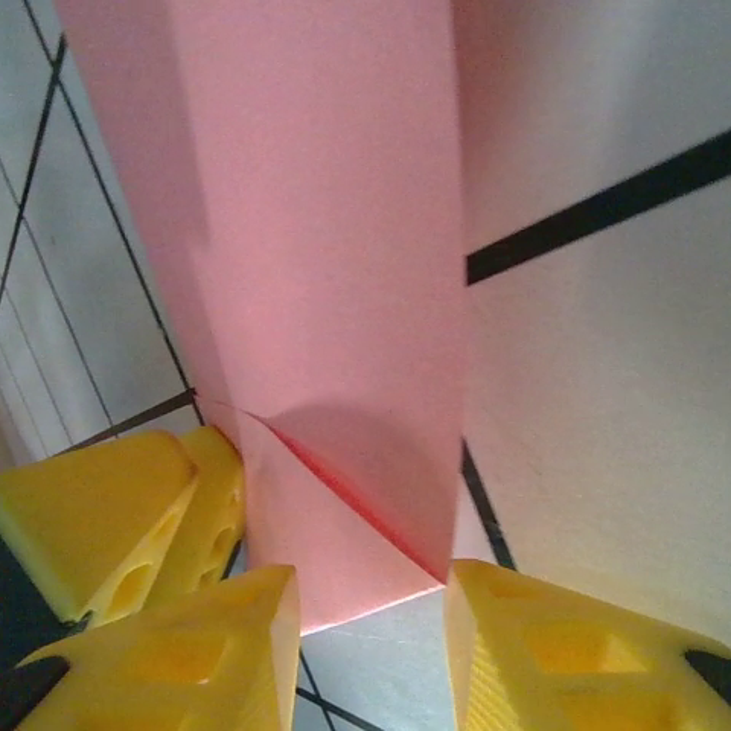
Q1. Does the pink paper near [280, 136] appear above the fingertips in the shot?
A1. Yes.

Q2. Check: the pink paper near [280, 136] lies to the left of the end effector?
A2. Yes.

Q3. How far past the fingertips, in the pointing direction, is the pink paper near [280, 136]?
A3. Approx. 0.033 m.

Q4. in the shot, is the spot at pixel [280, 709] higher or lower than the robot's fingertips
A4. Lower.

